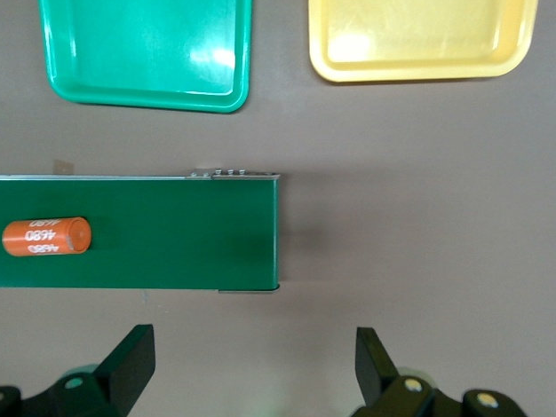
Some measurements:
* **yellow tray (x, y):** (421, 36)
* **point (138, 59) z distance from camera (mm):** 448
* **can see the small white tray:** nope
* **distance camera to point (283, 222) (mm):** 503
